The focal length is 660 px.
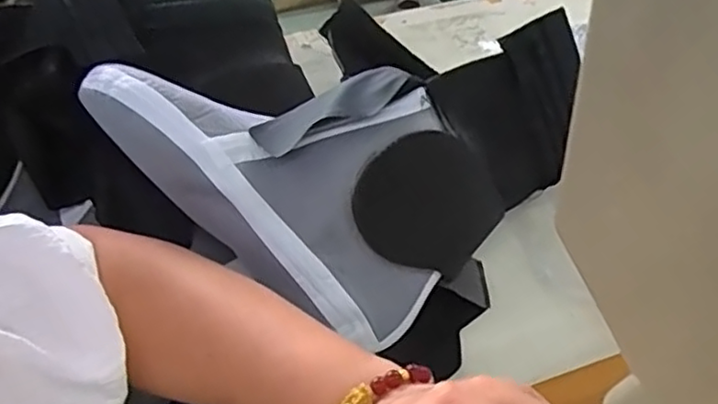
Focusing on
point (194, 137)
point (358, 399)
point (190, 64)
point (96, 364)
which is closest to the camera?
point (358, 399)

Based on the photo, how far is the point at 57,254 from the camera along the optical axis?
331 millimetres

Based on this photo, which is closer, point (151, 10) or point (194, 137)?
point (194, 137)

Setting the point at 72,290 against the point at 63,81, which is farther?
the point at 63,81

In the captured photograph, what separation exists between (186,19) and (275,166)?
17.2 centimetres

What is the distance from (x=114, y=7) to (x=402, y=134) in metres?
0.242

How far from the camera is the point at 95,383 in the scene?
0.324 meters

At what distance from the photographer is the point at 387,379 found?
297mm

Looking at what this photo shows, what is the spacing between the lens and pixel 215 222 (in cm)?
44.4

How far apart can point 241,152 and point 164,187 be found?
0.189 ft

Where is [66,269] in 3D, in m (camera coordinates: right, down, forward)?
(-0.146, 0.034, 0.331)

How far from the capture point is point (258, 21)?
21.53 inches

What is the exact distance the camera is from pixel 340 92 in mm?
474

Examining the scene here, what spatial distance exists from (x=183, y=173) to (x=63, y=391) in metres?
0.164

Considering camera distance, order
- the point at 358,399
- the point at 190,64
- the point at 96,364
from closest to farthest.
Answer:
the point at 358,399 → the point at 96,364 → the point at 190,64

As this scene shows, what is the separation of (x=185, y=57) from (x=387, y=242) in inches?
8.62

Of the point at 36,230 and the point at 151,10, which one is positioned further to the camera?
the point at 151,10

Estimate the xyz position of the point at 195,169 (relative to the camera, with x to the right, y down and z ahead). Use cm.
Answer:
(-10.6, -2.1, 43.1)

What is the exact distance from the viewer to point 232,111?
1.540 ft

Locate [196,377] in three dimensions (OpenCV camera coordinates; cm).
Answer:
(-8.2, 8.8, 33.4)

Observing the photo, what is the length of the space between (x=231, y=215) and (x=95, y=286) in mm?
117

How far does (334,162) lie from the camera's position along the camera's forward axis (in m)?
0.452

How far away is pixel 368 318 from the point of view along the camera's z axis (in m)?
0.440
